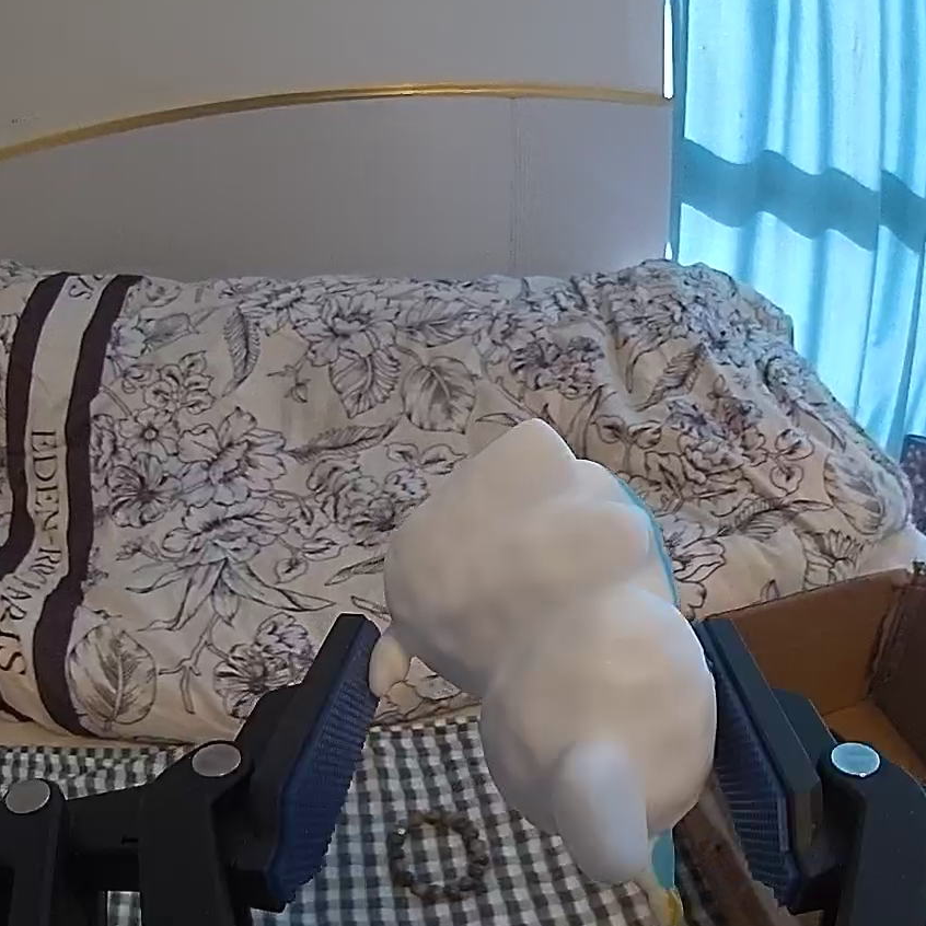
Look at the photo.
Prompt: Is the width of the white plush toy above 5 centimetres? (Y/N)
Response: N

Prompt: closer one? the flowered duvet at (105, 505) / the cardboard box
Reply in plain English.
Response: The cardboard box sits closer.

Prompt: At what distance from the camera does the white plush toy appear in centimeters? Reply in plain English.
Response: About 9.2 centimetres.

